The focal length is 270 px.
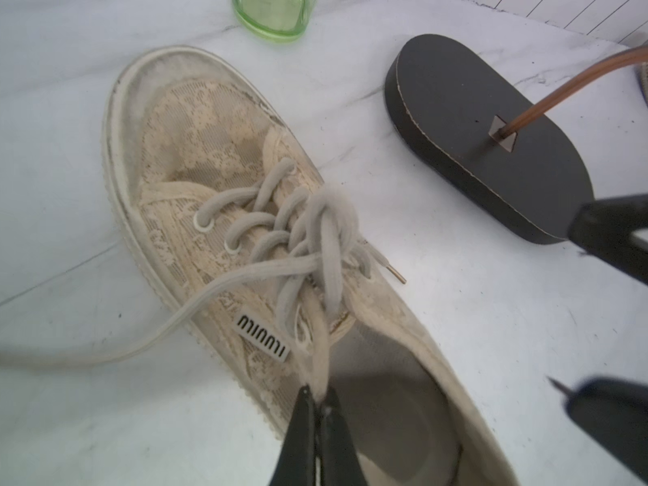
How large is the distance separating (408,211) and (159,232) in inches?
6.28

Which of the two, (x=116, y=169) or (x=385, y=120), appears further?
(x=385, y=120)

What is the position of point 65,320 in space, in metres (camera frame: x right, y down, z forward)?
(-0.118, 0.033, 0.119)

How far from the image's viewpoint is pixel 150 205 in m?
0.120

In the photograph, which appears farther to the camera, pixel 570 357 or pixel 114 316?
pixel 570 357

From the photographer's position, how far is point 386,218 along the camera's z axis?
0.194 metres

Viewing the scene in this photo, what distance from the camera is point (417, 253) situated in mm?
196

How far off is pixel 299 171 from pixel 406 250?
9.6 centimetres

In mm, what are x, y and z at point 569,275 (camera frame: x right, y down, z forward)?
(210, 26, 246)

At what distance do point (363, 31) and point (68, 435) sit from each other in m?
0.308

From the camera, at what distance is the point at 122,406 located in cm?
11.9

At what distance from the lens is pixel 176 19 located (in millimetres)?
174

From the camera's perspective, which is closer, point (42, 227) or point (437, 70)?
point (42, 227)

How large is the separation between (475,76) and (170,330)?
28.6 centimetres

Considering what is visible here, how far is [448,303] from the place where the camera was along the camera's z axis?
0.639ft

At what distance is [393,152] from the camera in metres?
0.211

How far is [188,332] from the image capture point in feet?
0.439

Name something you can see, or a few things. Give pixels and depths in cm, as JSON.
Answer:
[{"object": "shoe", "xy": [204, 139], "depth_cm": 14.5}]
